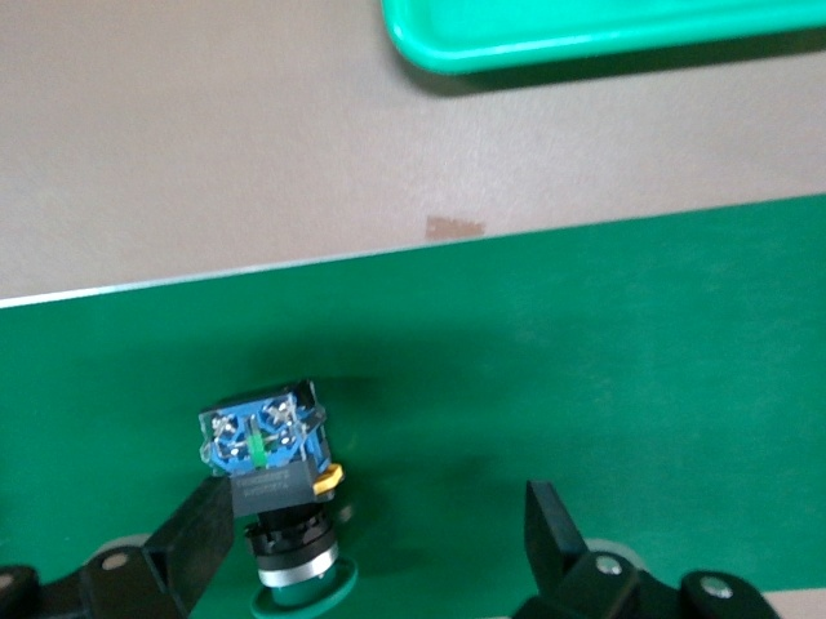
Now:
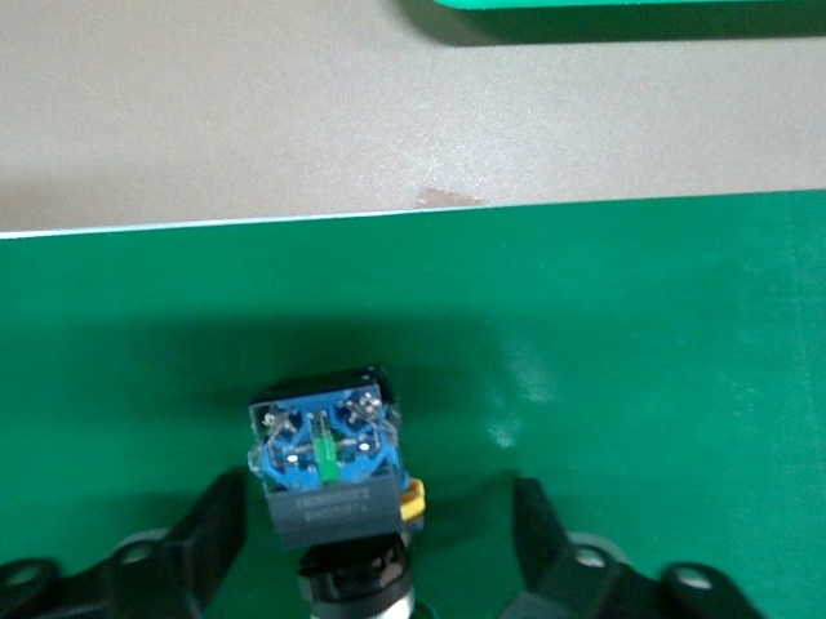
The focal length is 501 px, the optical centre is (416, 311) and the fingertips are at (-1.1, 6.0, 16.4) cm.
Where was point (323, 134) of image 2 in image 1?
[346, 179]
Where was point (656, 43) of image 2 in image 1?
[627, 78]
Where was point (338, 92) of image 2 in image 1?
[356, 144]
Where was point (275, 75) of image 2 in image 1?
[303, 135]
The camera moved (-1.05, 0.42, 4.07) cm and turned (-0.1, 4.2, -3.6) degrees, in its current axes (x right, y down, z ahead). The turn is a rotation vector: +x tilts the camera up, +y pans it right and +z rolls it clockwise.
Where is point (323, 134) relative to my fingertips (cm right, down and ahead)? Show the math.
Same point in image 1: (346, 179)
Lens distortion: small
With the camera's turn undone = (346, 179) rotated by (0.1, -4.2, 3.6) degrees = (317, 171)
Parallax in y = 171 - 134 = 37 px
Pixels from centre = 171 - 311 = -140 px
Depth = (focal length · move down - pixels from centre · move ahead) / parallax = (501 · 0.42 - (-140) · 4.07) / 37 = (210.42 - (-569.8)) / 37 = 780.22 / 37 = 21.1 cm
Right of the camera = (x - centre x) · depth / focal length = (323 - 416) · 21.1 / 501 = -3.9 cm
Down from the camera = (y - centre y) · depth / focal length = (134 - 311) · 21.1 / 501 = -7.5 cm
Offset = (right, down, depth) - fingertips = (-3.9, -7.5, 21.1) - (-1.1, 6.0, 16.4) = (-2.8, -13.5, 4.7) cm
Between the fingers? no
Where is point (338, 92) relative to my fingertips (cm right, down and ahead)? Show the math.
Same point in image 1: (356, 144)
Lens distortion: small
With the camera's turn undone = (356, 144) rotated by (0.1, -4.2, 3.6) degrees = (329, 137)
Parallax in y = 137 - 92 = 45 px
Pixels from centre = 137 - 311 = -174 px
Depth = (focal length · move down - pixels from centre · move ahead) / parallax = (501 · 0.42 - (-174) · 4.07) / 45 = (210.42 - (-708.18)) / 45 = 918.6 / 45 = 20.4 cm
Right of the camera = (x - centre x) · depth / focal length = (338 - 416) · 20.4 / 501 = -3.2 cm
Down from the camera = (y - centre y) · depth / focal length = (92 - 311) · 20.4 / 501 = -8.9 cm
Offset = (right, down, depth) - fingertips = (-3.2, -8.9, 20.4) - (-1.1, 6.0, 16.4) = (-2.1, -14.9, 4.0) cm
Between the fingers? no
